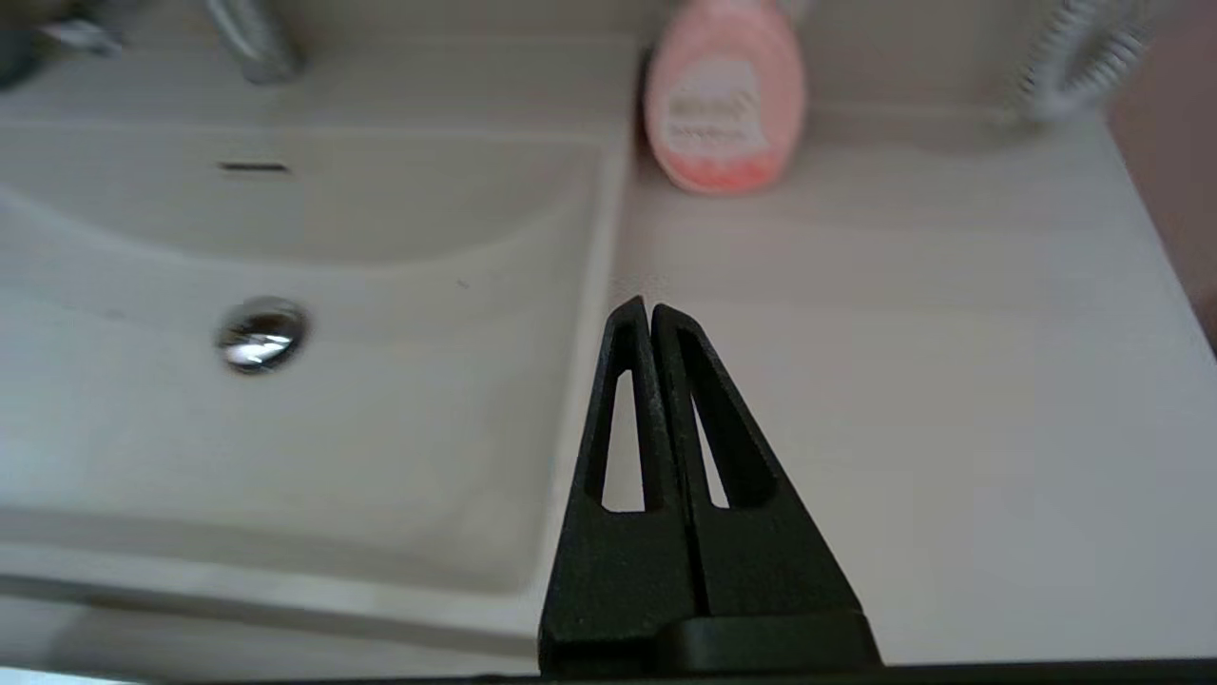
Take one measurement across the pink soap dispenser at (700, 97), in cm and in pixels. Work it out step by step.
Actual span ≈ 10.5 cm
Edge pixels: (645, 97), (804, 97)
Span in the image = 804 - 645 = 159 px
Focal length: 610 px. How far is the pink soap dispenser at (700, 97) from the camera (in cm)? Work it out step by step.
Depth = focal length · actual span / span in the image = 610 · 10.5 / 159 = 40.3 cm
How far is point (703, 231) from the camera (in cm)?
45.1
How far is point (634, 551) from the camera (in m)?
0.077
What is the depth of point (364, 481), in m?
0.421
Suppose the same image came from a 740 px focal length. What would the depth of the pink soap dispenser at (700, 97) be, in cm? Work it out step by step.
Depth = focal length · actual span / span in the image = 740 · 10.5 / 159 = 48.9 cm
